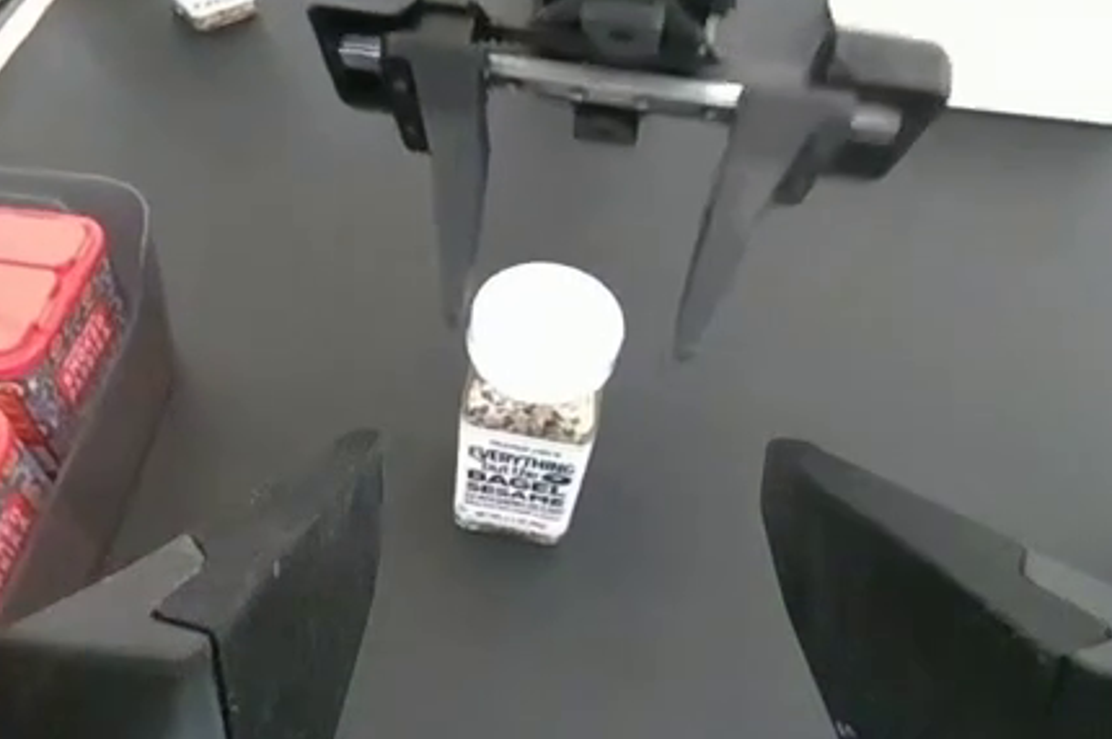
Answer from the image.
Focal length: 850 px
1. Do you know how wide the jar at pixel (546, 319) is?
roughly 1.6 inches
